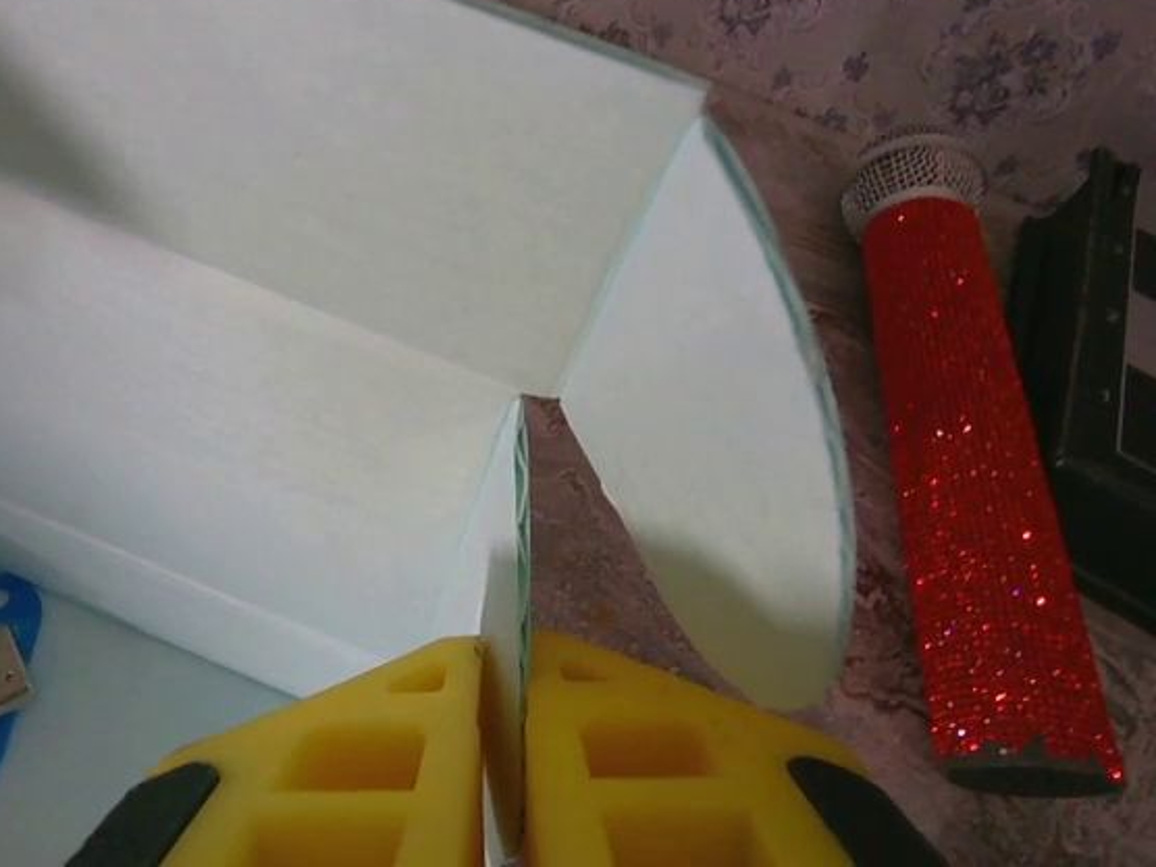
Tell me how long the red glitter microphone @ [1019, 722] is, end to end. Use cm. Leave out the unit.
21.3
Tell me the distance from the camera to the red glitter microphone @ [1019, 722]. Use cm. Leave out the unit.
18.8
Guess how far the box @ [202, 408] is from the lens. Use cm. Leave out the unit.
12.2
